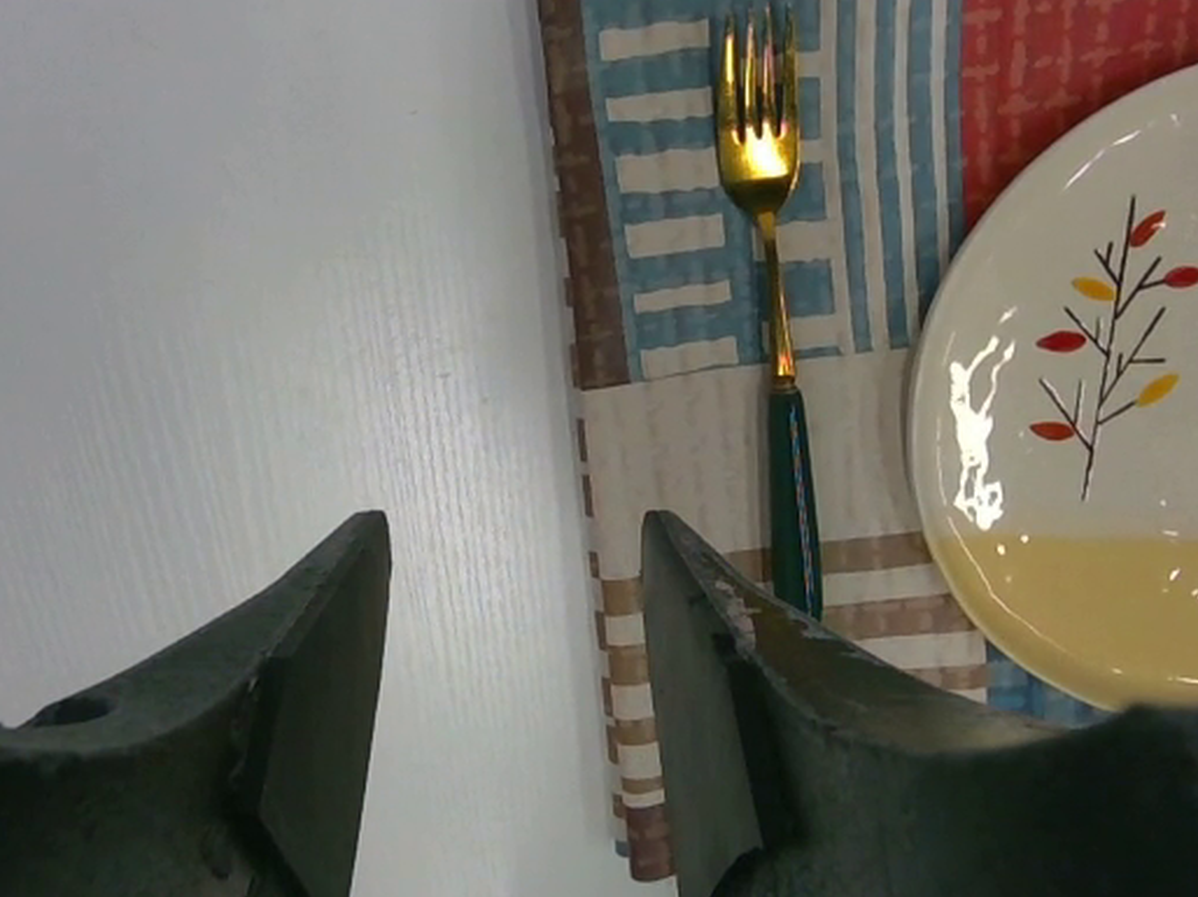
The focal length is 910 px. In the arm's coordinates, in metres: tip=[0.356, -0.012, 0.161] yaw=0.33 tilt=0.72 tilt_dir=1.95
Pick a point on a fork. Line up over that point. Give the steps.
Fork: pixel (756, 103)
Where the gripper would land: (534, 400)
Error right in the image ~ 0.066 m
Error up in the image ~ 0.090 m
Image right, in the arm's axes = (cos(yaw), sin(yaw)) = (cos(0.33), sin(0.33)) = (0.946, 0.324)
Image up, in the arm's axes = (-sin(yaw), cos(yaw)) = (-0.324, 0.946)
Move = error right * image right + error up * image up = 0.066 * (0.946, 0.324) + 0.090 * (-0.324, 0.946) = (0.033, 0.107) m
Goal = tip + move = (0.356, -0.012) + (0.033, 0.107) = (0.389, 0.095) m
Length of the move = sqrt(0.033**2 + 0.107**2) = 0.112 m
Lined up before the move (within 0.02 m)? 0.112 >= 0.02, so no
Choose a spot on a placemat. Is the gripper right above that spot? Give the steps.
Placemat: pixel (973, 26)
Where the gripper would land: (534, 400)
Error right in the image ~ 0.127 m
Error up in the image ~ 0.111 m
Image right, in the arm's axes = (cos(yaw), sin(yaw)) = (cos(0.33), sin(0.33)) = (0.946, 0.324)
Image up, in the arm's axes = (-sin(yaw), cos(yaw)) = (-0.324, 0.946)
Move = error right * image right + error up * image up = 0.127 * (0.946, 0.324) + 0.111 * (-0.324, 0.946) = (0.084, 0.146) m
Goal = tip + move = (0.356, -0.012) + (0.084, 0.146) = (0.440, 0.134) m
Length of the move = sqrt(0.084**2 + 0.146**2) = 0.168 m
Lined up (within 0.02 m)? 0.168 >= 0.02, so no
